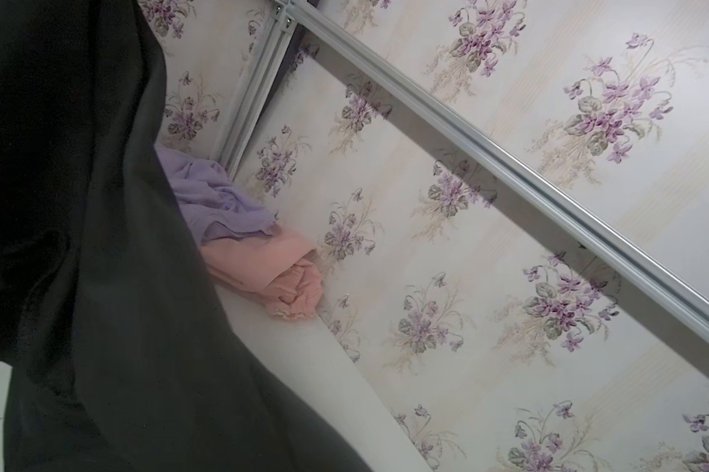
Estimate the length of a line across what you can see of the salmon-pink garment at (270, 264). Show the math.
Actual span ≈ 17.7 cm
Edges: (230, 238), (320, 297)
Apparent span = √((320 - 230)² + (297 - 238)²) = 108 px
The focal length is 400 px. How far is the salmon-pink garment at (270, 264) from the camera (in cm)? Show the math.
Distance = focal length · actual span / apparent span = 400 · 17.7 / 108 = 65.6 cm
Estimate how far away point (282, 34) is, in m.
0.741
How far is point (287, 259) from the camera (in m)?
0.647
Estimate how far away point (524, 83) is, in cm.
55.6
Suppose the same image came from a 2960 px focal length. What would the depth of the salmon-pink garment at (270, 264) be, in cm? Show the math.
Distance = focal length · actual span / apparent span = 2960 · 17.7 / 108 = 485.1 cm
